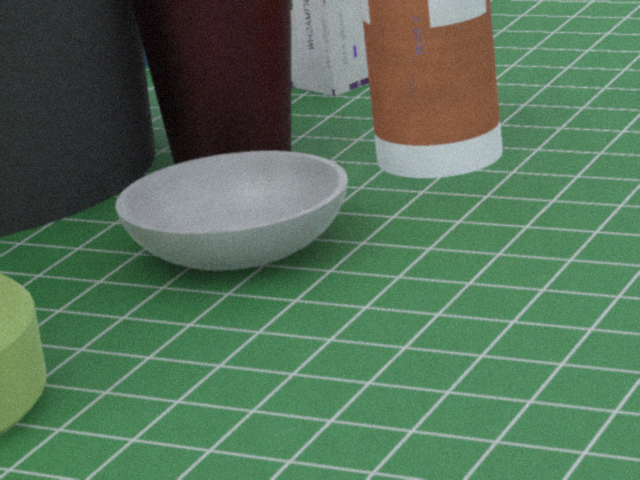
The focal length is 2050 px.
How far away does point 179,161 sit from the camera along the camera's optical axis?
93.0 centimetres

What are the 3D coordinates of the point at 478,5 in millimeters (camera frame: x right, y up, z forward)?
(68, 101, 885)

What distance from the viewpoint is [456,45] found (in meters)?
0.883

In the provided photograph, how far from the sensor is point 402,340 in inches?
29.28

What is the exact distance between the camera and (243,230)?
79.2 cm

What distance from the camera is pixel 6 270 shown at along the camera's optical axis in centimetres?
85.4

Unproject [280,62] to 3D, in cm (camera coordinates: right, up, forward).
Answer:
(-1.8, 7.9, 91.3)

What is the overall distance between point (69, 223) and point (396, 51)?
0.161 meters

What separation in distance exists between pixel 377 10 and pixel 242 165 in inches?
3.50

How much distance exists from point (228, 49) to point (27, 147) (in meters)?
0.097

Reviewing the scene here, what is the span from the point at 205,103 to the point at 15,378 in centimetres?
23.4

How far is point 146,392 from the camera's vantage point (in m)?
0.726

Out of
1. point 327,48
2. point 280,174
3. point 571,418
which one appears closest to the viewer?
point 571,418

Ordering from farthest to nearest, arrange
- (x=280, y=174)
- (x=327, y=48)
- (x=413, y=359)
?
(x=327, y=48)
(x=280, y=174)
(x=413, y=359)

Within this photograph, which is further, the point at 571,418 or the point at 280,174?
the point at 280,174

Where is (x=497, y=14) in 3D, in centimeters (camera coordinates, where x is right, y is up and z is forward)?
(9.9, 12.6, 114.2)

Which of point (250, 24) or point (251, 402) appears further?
point (250, 24)

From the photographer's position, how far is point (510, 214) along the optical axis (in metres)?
0.850

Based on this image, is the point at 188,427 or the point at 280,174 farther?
the point at 280,174

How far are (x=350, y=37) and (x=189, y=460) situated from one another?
400mm

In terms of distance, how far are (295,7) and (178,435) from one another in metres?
0.386

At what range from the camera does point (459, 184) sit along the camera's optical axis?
35.08 inches

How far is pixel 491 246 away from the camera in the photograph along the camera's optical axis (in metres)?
0.820
